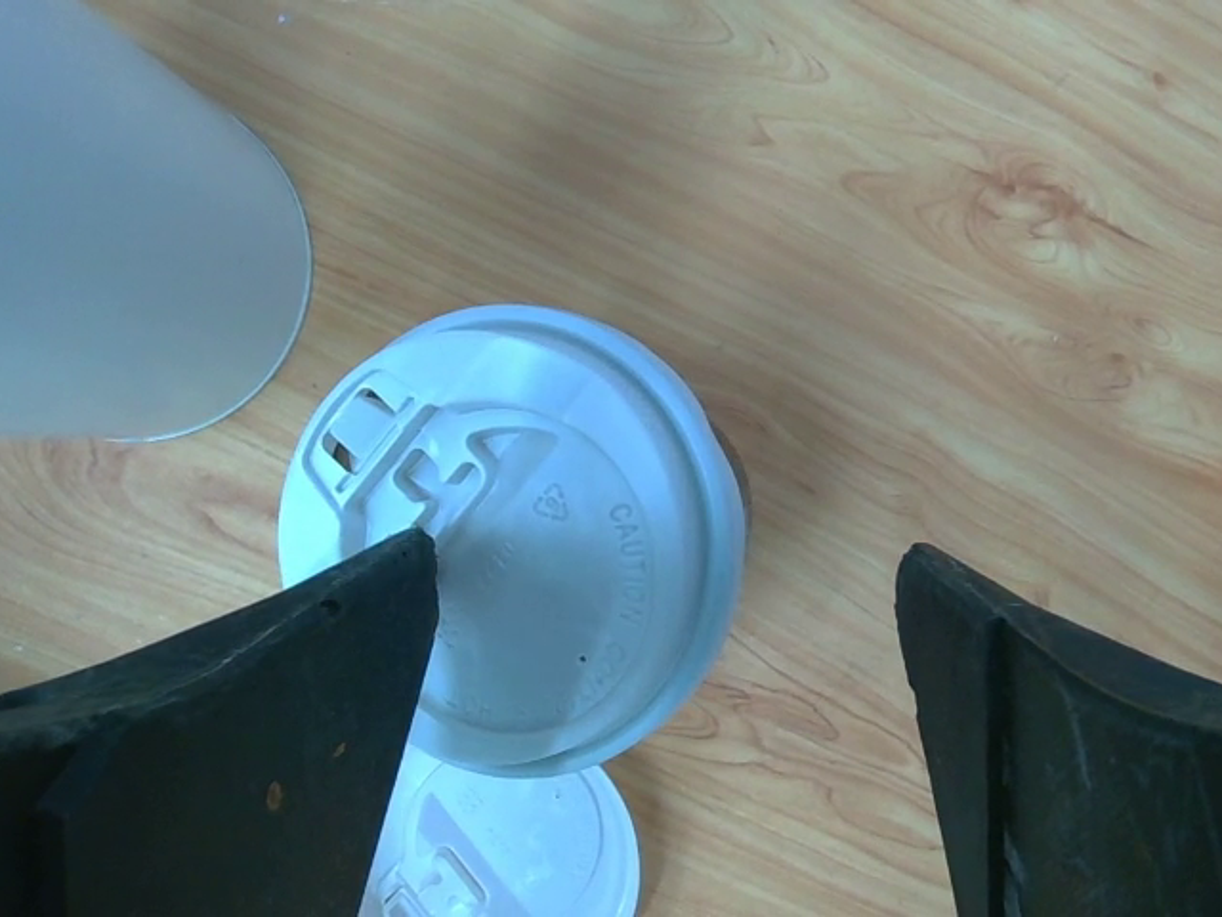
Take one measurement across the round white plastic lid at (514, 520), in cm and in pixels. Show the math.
Real span: about 8.2 cm
Endpoints: (379, 352), (672, 715)
Span in the image = sqrt((672 - 379)^2 + (715 - 352)^2) = 466 px
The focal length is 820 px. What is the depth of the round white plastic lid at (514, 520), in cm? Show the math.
Depth = focal length * real span / span in the image = 820 * 8.2 / 466 = 14.4 cm
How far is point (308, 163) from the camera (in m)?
0.246
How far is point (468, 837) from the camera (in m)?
0.245
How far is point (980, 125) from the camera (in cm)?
25.5
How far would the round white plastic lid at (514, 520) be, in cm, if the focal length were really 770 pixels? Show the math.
Depth = focal length * real span / span in the image = 770 * 8.2 / 466 = 13.5 cm
